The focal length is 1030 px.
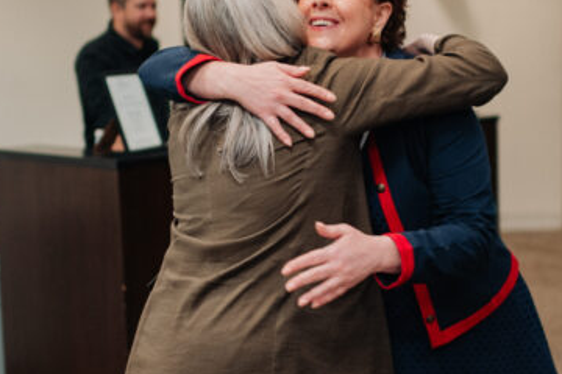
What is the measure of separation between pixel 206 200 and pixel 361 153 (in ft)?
0.97

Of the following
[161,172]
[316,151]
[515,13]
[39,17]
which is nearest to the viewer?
[316,151]

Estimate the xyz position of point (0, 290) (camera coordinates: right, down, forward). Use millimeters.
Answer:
(-966, 359, 3633)

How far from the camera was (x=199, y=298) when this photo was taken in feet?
5.52

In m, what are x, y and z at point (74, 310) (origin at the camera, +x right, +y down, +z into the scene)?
(-0.65, 0.39, 3.32)

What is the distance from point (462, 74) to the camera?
1.74 m

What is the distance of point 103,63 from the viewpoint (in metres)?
4.92

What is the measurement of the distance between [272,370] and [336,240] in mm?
239

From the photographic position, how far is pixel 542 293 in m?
5.87

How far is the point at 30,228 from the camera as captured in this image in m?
3.44

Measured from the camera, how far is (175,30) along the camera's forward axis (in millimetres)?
6338

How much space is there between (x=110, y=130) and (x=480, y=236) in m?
1.74

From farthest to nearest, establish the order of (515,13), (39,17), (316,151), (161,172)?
(515,13) → (39,17) → (161,172) → (316,151)

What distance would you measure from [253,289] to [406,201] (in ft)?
1.06

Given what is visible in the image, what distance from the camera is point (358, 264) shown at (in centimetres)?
156

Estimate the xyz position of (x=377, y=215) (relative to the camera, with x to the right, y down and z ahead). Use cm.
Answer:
(17, 5, 179)

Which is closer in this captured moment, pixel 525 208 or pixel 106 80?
pixel 106 80

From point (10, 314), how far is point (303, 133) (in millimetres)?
2235

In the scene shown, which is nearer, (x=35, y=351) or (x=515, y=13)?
(x=35, y=351)

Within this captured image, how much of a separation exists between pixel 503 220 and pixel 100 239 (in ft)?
17.9

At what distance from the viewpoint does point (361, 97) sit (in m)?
1.67

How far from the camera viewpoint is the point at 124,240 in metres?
3.09

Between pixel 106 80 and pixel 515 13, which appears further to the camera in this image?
pixel 515 13
